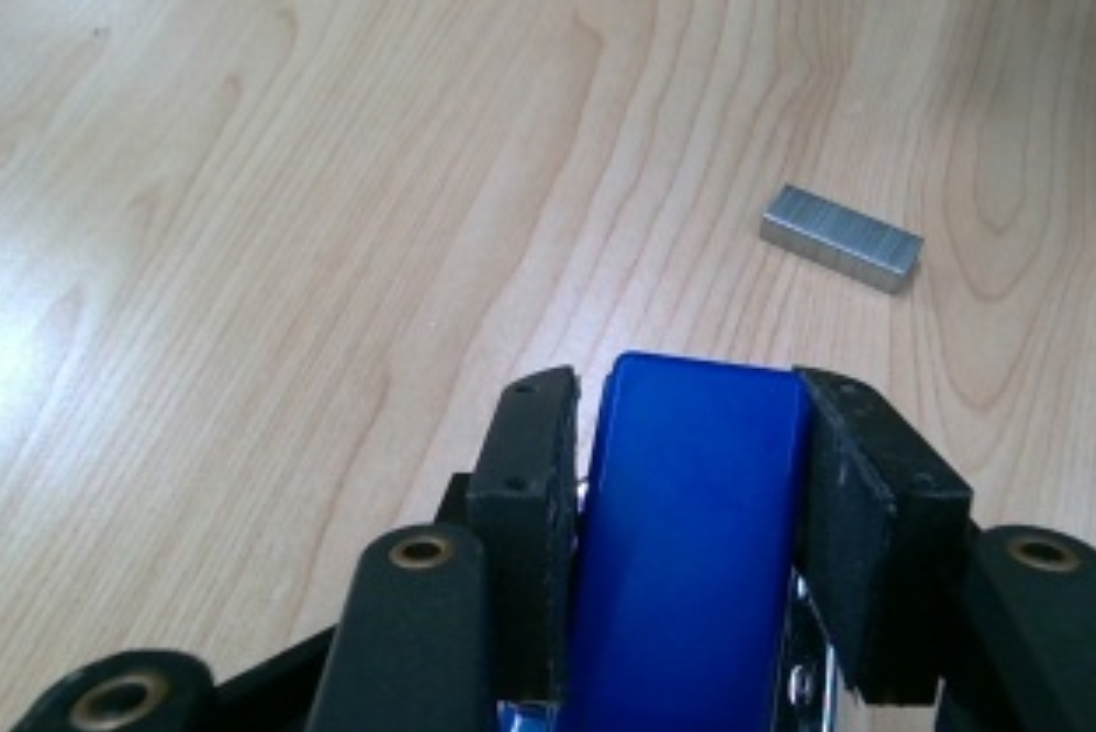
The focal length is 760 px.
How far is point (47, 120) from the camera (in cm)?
23.2
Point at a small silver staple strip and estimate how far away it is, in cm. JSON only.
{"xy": [824, 232], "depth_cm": 17.8}
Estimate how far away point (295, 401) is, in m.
0.178
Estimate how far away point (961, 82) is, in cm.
20.9
